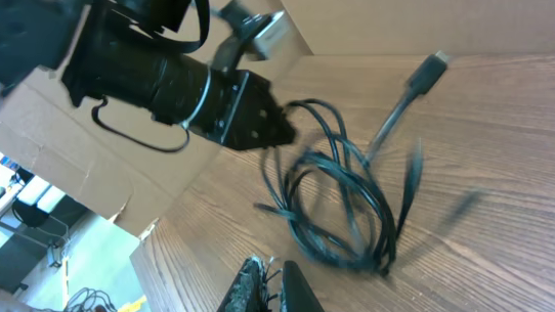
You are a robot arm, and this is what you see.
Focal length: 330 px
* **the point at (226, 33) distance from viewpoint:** 937 mm
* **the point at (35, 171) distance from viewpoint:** 763 mm
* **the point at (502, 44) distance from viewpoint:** 601 mm
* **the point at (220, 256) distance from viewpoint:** 711 mm
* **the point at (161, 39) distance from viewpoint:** 252 mm
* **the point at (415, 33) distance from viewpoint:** 716 mm
